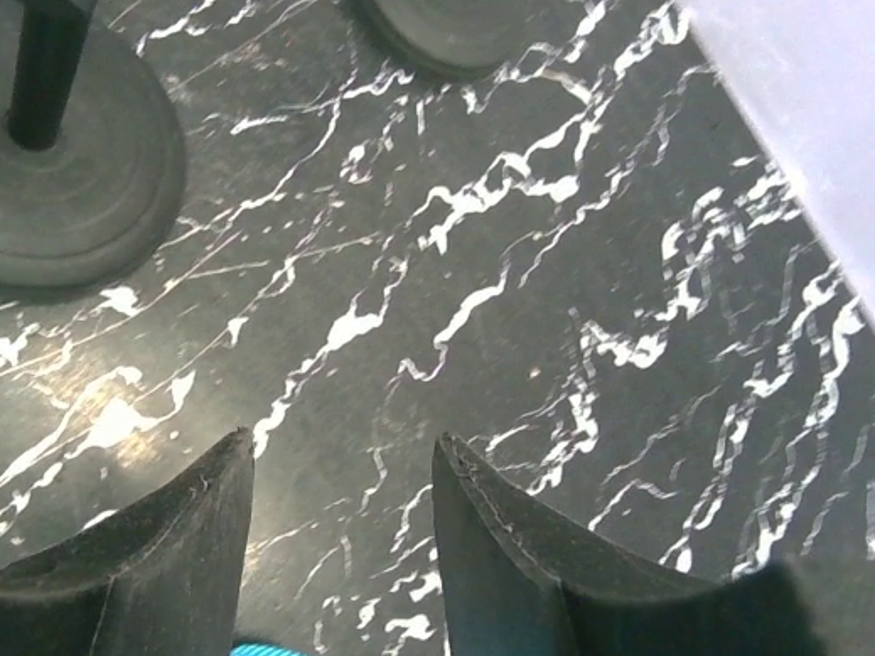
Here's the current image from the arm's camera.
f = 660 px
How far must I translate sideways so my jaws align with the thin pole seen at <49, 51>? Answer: 3 inches left
